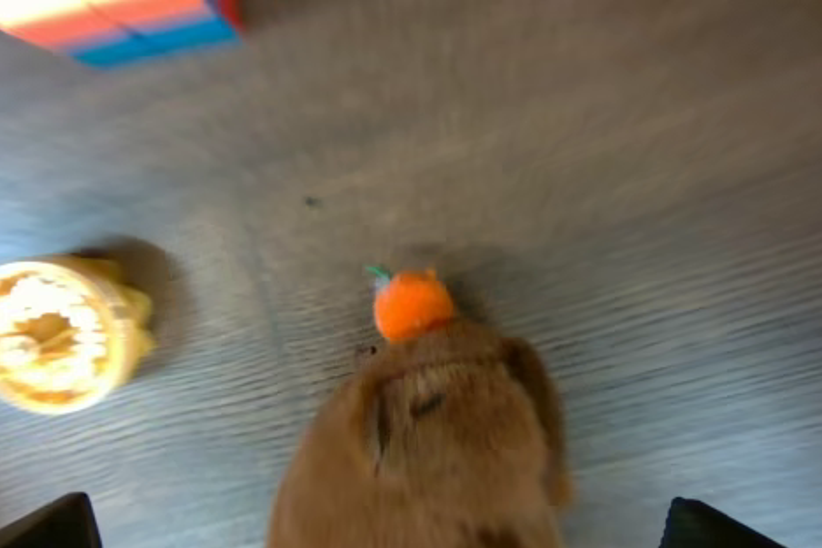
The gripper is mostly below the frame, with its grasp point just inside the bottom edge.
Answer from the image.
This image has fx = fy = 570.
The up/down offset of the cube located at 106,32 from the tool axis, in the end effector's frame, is 8 cm up.
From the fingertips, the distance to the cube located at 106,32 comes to 15 cm.
